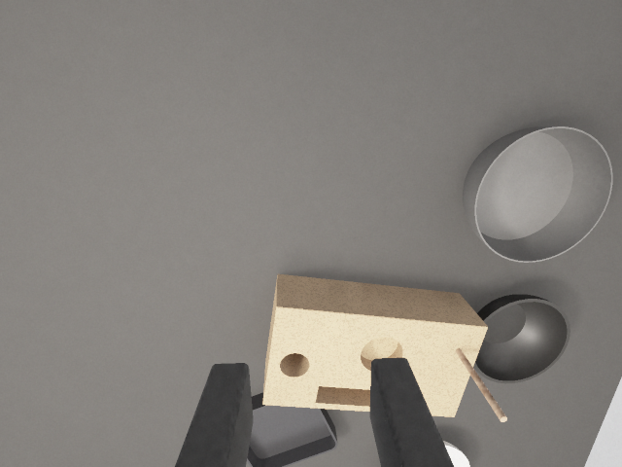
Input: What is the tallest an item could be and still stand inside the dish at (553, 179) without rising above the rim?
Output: ~0.03 m
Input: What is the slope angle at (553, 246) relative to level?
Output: ~85 degrees
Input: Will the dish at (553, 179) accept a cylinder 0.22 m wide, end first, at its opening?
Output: nope
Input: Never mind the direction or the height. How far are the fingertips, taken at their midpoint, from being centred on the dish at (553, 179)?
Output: ~0.19 m
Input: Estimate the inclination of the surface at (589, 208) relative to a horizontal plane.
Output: ~84 degrees
